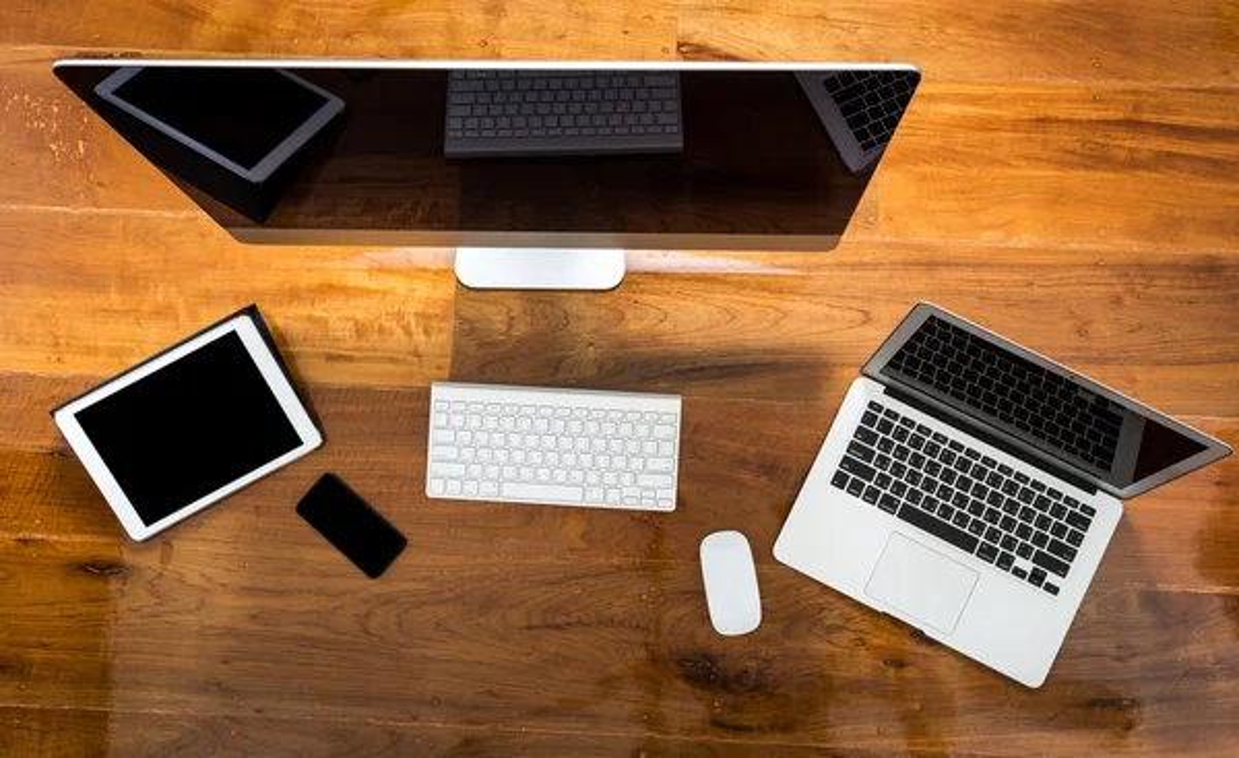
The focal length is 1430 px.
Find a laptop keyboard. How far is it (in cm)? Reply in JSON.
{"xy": [963, 496], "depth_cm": 152.9}
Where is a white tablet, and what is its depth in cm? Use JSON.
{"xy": [188, 426], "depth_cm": 153.7}
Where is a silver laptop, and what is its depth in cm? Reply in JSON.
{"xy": [977, 490], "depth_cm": 152.6}
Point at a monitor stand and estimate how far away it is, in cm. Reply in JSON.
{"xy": [539, 267], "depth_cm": 158.0}
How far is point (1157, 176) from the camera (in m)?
1.592
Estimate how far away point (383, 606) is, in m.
1.545
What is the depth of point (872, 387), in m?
1.559
